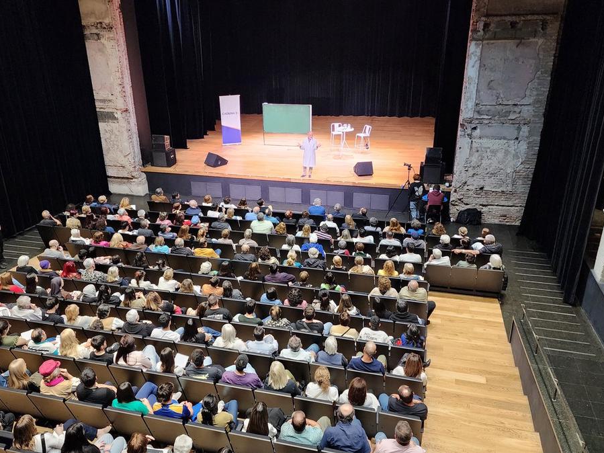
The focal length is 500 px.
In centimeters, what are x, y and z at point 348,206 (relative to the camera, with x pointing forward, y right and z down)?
(1364, 125, -54)

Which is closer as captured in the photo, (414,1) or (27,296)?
(27,296)

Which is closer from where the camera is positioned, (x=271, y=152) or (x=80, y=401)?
(x=80, y=401)

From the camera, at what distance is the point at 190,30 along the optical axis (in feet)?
55.8

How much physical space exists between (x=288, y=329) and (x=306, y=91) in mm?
16245

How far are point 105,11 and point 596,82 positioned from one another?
11.4 m

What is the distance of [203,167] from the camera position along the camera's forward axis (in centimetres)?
1470

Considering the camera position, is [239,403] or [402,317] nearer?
[239,403]

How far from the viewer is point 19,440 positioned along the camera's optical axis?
450cm

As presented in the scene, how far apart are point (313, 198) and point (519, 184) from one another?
5.13 meters

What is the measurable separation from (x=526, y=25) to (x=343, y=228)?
232 inches

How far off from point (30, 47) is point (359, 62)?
1241cm

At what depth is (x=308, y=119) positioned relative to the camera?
52.5ft

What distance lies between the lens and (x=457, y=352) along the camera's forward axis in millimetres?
7482

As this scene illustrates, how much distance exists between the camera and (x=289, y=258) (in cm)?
844

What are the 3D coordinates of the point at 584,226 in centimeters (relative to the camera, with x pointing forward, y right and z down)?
(886, 489, -1)

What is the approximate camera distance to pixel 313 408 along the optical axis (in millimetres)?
5277

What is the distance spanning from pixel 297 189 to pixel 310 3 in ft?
32.2

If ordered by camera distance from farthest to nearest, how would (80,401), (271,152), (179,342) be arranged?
1. (271,152)
2. (179,342)
3. (80,401)

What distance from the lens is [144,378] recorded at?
5.58 meters

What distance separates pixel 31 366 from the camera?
5.98m

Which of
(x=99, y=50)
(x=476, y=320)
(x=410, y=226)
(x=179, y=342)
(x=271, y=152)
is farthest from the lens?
(x=271, y=152)

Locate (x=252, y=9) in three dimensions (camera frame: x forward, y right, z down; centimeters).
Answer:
(2000, -200, -870)
